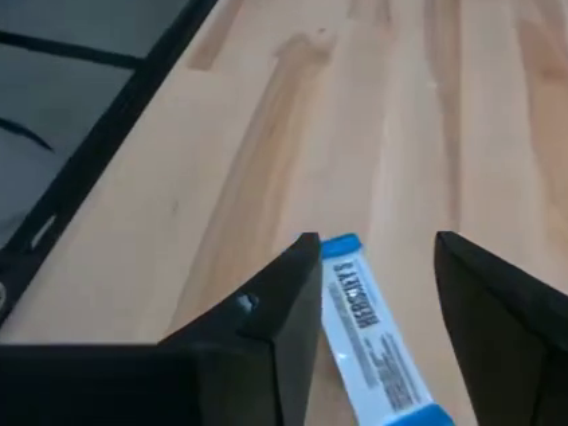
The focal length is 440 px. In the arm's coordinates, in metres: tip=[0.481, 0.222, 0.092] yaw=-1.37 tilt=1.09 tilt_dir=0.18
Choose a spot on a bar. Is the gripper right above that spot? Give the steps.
Bar: at (371, 344)
Going straight down, the gripper lands at: (366, 365)
Gap right in the picture ≈ 0.002 m
Gap up in the picture ≈ 0.009 m
Picture right, in the arm's axes = (cos(yaw), sin(yaw)) = (cos(-1.37), sin(-1.37)) = (0.199, -0.980)
Picture up, in the arm's axes = (-sin(yaw), cos(yaw)) = (0.980, 0.199)
Move = gap right × picture right + gap up × picture up = 0.002 × (0.199, -0.980) + 0.009 × (0.980, 0.199) = (0.009, 0.000) m
Target = tip + move = (0.481, 0.222) + (0.009, 0.000) = (0.490, 0.222) m
Length of the move = √(0.009² + 0.000²) = 0.009 m
Lined up (within 0.02 m)? 0.009 < 0.02, so yes
